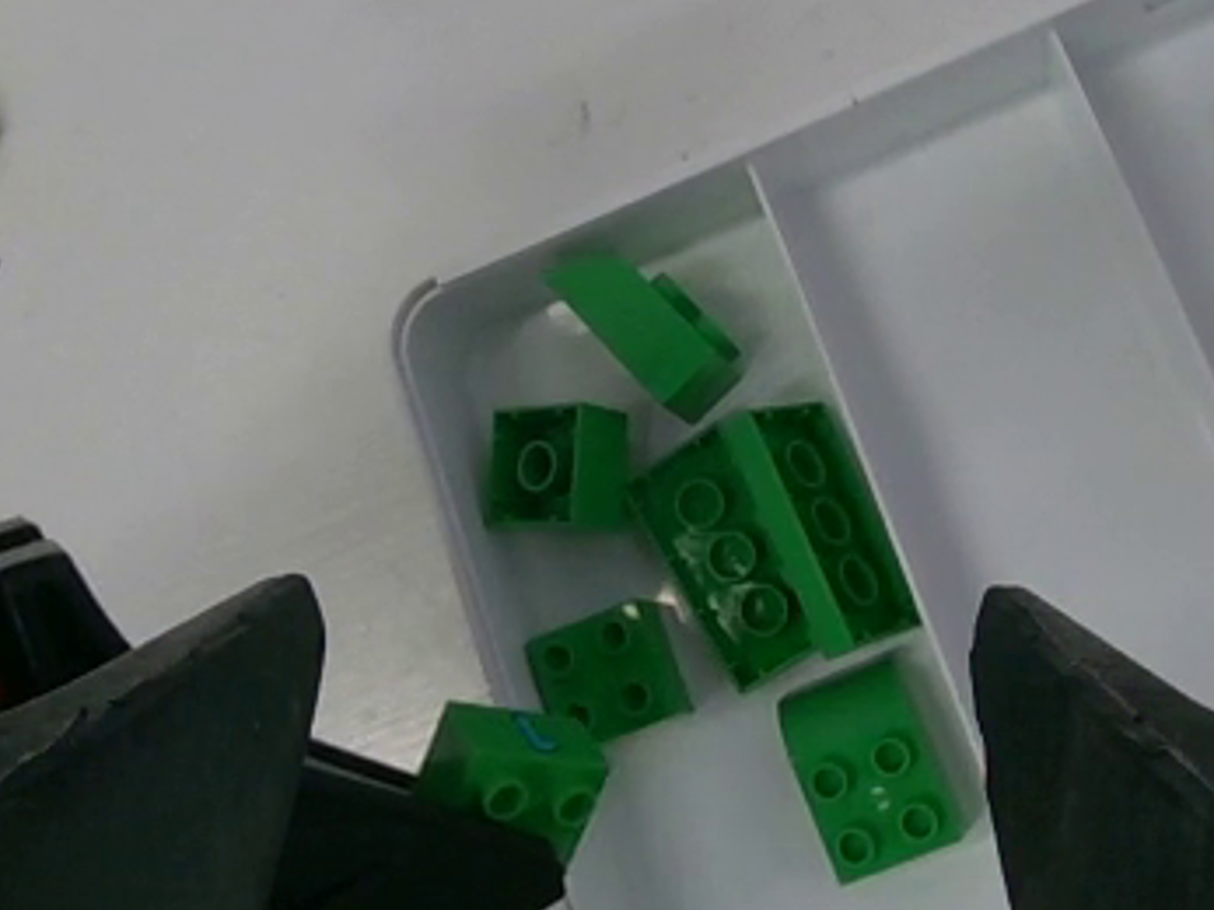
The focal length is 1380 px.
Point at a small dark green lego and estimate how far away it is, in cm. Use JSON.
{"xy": [876, 789], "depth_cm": 32.6}
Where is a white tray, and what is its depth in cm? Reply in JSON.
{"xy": [1201, 313], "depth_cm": 34.2}
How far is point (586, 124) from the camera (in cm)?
39.9
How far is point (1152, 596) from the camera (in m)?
0.336
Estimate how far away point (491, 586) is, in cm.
35.2
